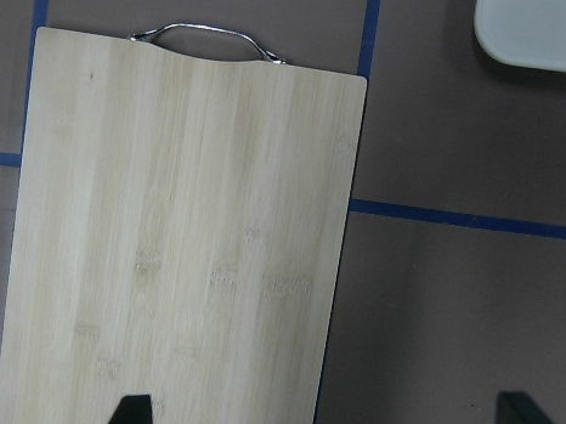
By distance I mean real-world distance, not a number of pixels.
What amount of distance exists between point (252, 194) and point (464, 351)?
205 millimetres

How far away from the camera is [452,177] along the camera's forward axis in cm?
42.4

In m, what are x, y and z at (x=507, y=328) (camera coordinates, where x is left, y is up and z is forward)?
(-0.173, -0.090, 0.437)

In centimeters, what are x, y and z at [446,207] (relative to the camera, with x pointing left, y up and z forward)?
(-12.4, 0.4, 42.7)

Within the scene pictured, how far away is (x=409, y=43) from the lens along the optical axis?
0.412 metres

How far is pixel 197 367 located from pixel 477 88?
0.298 meters

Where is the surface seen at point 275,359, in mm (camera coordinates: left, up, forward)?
(6, -112, 431)

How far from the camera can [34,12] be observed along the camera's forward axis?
1.325ft

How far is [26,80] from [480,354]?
1.315 feet

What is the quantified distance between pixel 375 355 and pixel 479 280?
0.322ft

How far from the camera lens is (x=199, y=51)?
40.9 centimetres

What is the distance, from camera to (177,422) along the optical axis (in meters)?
0.433

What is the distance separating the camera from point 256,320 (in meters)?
0.427

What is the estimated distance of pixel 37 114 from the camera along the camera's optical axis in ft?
1.327

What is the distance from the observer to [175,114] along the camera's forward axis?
40.8cm

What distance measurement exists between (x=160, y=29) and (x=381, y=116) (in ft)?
0.571

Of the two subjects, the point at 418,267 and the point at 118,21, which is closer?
the point at 118,21

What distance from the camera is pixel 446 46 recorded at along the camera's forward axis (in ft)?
1.356

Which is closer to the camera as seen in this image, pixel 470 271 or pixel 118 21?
pixel 118 21

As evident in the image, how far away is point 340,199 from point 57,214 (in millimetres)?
210
